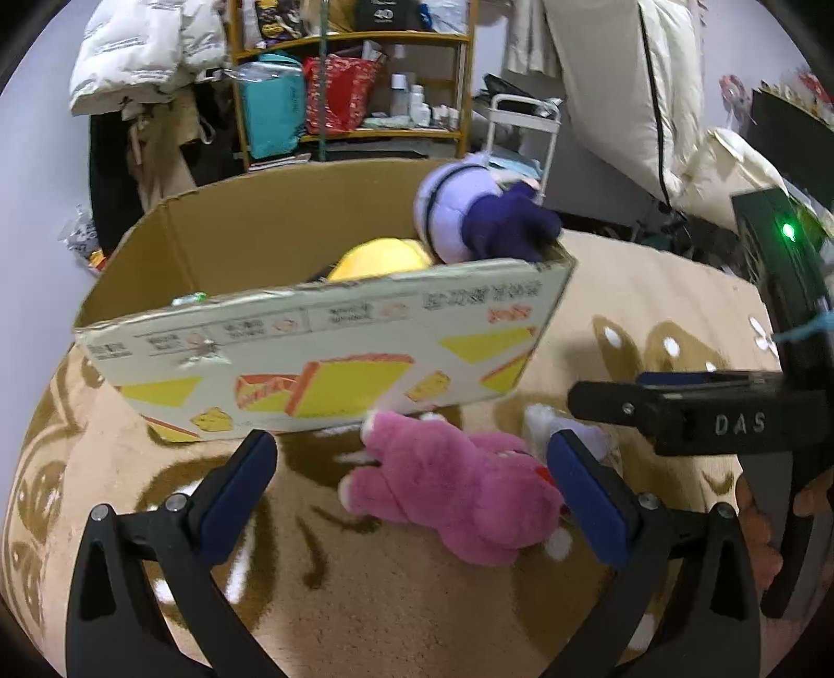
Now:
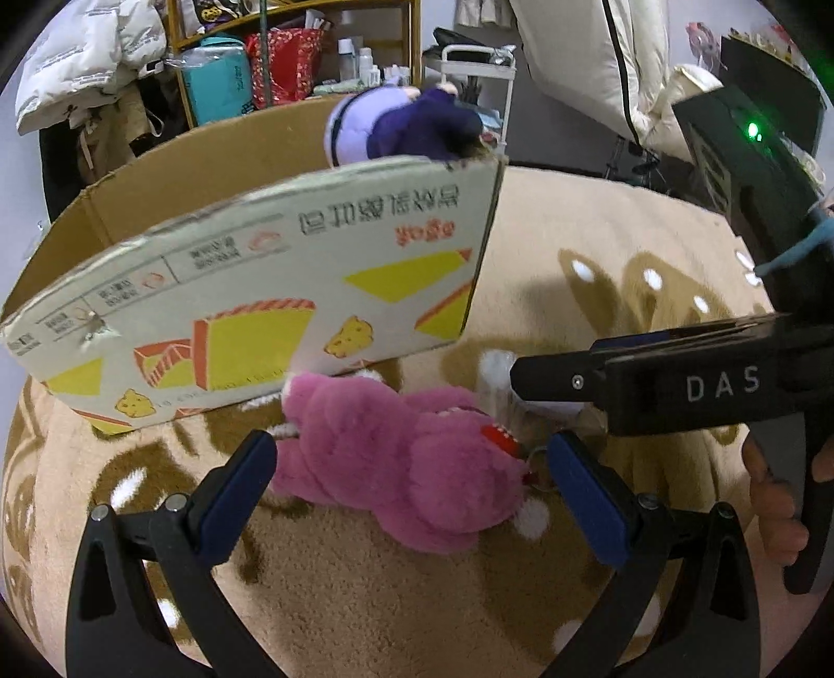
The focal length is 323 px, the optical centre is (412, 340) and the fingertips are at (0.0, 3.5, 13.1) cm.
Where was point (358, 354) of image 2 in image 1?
[431, 400]
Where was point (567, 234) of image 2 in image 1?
[601, 301]
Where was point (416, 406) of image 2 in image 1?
[481, 447]
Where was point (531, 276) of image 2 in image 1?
[569, 339]
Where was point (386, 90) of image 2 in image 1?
[478, 172]
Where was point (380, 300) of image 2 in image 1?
[461, 360]
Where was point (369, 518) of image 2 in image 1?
[432, 535]
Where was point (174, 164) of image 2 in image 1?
[259, 195]
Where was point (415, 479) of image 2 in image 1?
[482, 504]
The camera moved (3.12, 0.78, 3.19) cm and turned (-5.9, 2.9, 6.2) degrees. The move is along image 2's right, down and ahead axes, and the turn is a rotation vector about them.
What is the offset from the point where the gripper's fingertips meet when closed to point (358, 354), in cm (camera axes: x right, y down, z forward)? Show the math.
In image 1: (431, 400)
Lens distortion: small
Corrected for the turn = (431, 400) rotated by (5.9, -2.9, -6.2) degrees = (419, 365)
Disparity in x = 419 - 358 = 61 px
Pixels from centre = 419 - 412 = 7 px
Depth = (focal length * move right - pixels from centre * move ahead) / disparity = (323 * 3.12 - 7 * 3.19) / 61 = (1007.76 - 22.33) / 61 = 985.43 / 61 = 16.2 cm
Right of the camera = (x - centre x) * depth / focal length = (358 - 412) * 16.2 / 323 = -2.7 cm
Down from the camera = (y - centre y) * depth / focal length = (354 - 340) * 16.2 / 323 = 0.7 cm
Offset = (right, down, depth) - fingertips = (-2.7, 0.7, 16.2) - (0.0, 3.5, 13.1) = (-2.7, -2.8, 3.1) cm
Between the fingers? no
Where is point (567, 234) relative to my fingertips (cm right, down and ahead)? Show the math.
In image 1: (601, 301)
Lens distortion: too large to triangulate
Estimated depth: about 26.5 cm
Right of the camera: about 14.5 cm
Down from the camera: about -9.9 cm
Offset = (right, down, depth) - fingertips = (14.5, -9.9, 26.5) - (0.0, 3.5, 13.1) = (14.5, -13.4, 13.4) cm
Between the fingers? no
